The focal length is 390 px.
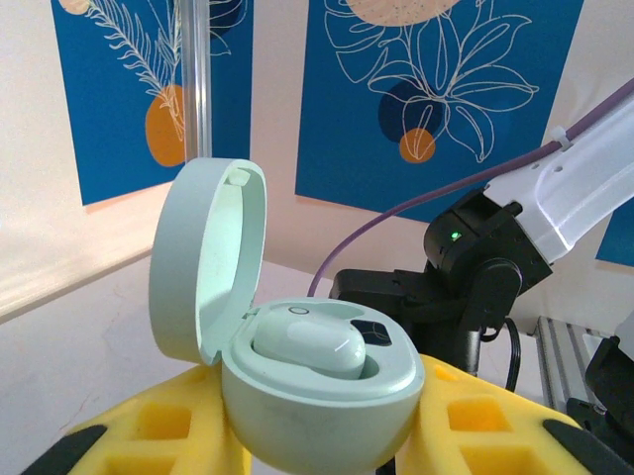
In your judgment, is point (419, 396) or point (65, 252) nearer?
point (419, 396)

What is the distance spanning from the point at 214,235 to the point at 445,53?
2.124 ft

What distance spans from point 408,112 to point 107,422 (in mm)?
681

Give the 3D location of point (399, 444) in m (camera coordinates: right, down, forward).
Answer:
(0.014, 0.037, 0.068)

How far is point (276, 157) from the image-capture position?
31.40 inches

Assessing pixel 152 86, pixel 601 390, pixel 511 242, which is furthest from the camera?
pixel 152 86

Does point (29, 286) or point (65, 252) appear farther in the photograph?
point (65, 252)

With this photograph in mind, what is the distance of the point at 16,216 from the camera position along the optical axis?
1.802 feet

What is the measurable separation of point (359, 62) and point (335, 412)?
704 millimetres

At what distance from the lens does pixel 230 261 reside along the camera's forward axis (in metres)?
0.10

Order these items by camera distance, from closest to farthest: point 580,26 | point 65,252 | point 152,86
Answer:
point 580,26 < point 65,252 < point 152,86

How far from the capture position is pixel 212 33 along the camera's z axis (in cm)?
76.6

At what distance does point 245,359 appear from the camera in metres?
0.07

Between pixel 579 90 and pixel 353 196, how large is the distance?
39.3cm

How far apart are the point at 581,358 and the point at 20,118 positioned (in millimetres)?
876

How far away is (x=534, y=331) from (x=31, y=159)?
861mm

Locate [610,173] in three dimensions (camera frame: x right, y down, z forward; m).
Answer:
(0.190, -0.041, 0.250)

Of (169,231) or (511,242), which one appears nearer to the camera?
(169,231)

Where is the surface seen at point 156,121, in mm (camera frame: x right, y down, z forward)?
(-311, -223, 745)

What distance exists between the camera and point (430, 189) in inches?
27.31

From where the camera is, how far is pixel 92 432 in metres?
0.06

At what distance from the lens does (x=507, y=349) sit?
0.59 m

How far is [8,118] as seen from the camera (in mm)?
514
